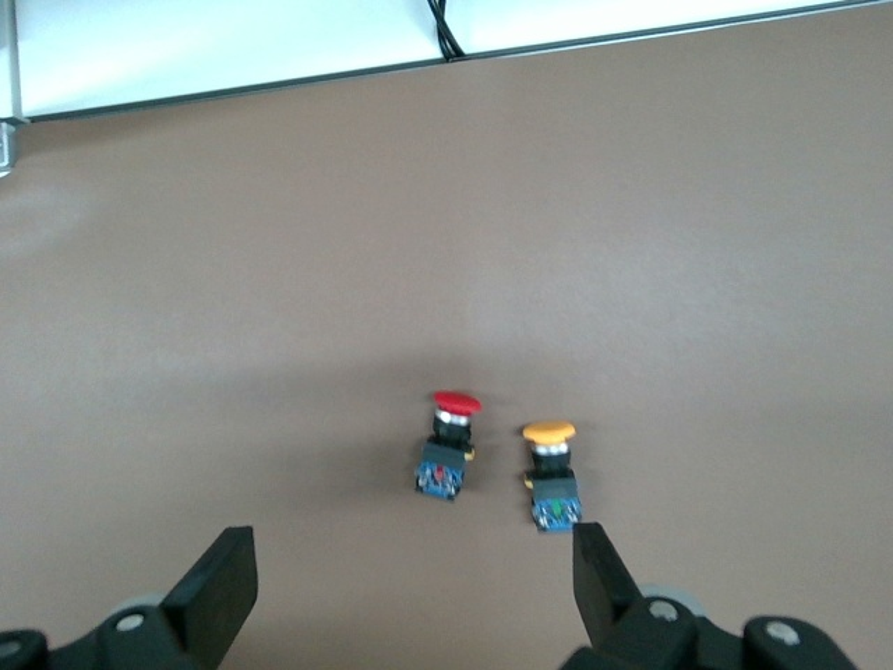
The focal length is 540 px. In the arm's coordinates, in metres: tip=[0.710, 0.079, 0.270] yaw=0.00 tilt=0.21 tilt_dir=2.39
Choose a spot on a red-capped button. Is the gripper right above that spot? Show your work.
Red-capped button: at (456, 404)
Spot straight below the gripper: (485, 419)
Error right in the picture ≈ -0.019 m
Error up in the picture ≈ 0.016 m
Picture right, in the arm's axes = (cos(yaw), sin(yaw)) = (cos(0.00), sin(0.00)) = (1.000, 0.000)
Picture up, in the arm's axes = (-sin(yaw), cos(yaw)) = (0.000, 1.000)
Move = error right × picture right + error up × picture up = -0.019 × (1.000, 0.000) + 0.016 × (0.000, 1.000) = (-0.019, 0.016) m
Target = tip + move = (0.710, 0.079) + (-0.019, 0.016) = (0.691, 0.095) m
Distance to move = √((-0.019)² + 0.016²) = 0.025 m
Lined up (within 0.02 m)? 0.025 ≥ 0.02, so no
